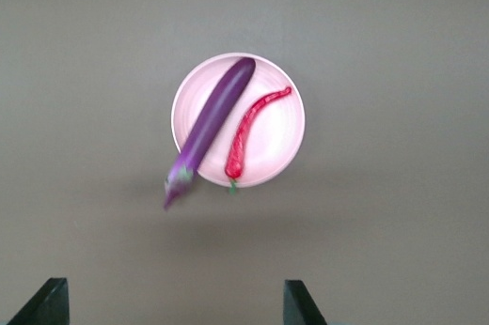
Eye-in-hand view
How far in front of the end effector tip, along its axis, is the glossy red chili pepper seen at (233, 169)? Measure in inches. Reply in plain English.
The approach depth from the fingertips to the glossy red chili pepper seen at (233, 169) is about 15.0 inches.
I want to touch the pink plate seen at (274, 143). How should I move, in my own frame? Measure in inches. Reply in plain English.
Using the gripper's own axes, the move from the fingertips to the pink plate seen at (274, 143) is 4.8 inches to the right, 1.5 inches up and 15.5 inches forward.
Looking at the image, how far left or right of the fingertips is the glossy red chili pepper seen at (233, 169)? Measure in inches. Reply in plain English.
To line the gripper up with the glossy red chili pepper seen at (233, 169), it needs to move 2.3 inches to the right.
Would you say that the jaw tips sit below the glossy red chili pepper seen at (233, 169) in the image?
Yes.
